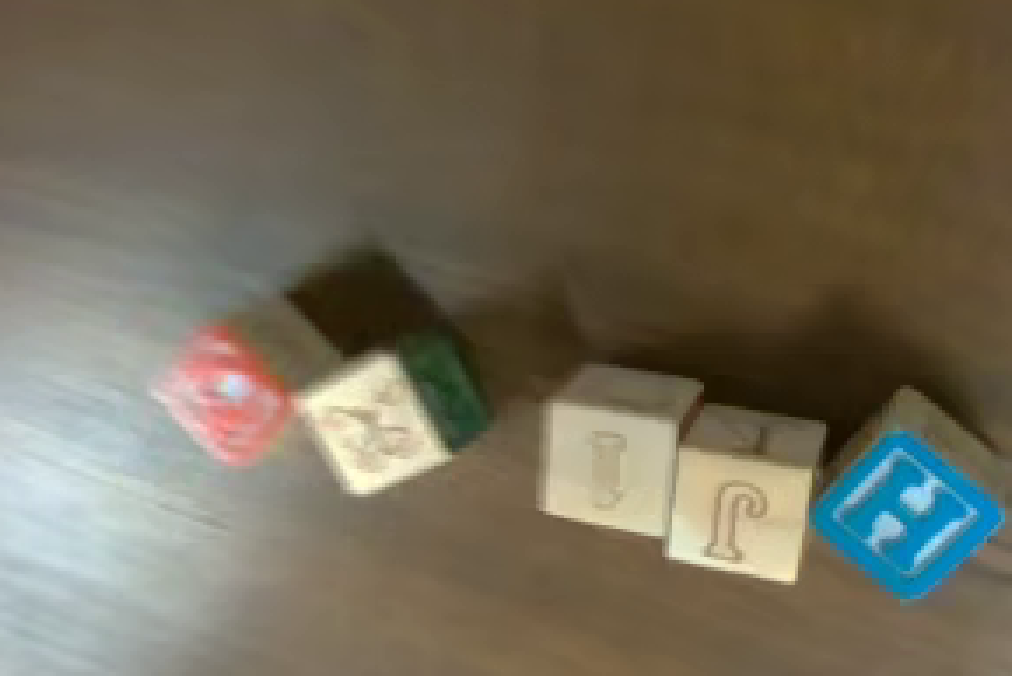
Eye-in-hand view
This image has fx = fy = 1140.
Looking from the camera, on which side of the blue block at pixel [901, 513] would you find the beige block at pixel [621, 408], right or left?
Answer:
left
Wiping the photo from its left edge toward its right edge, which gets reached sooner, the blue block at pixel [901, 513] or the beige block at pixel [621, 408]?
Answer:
the beige block
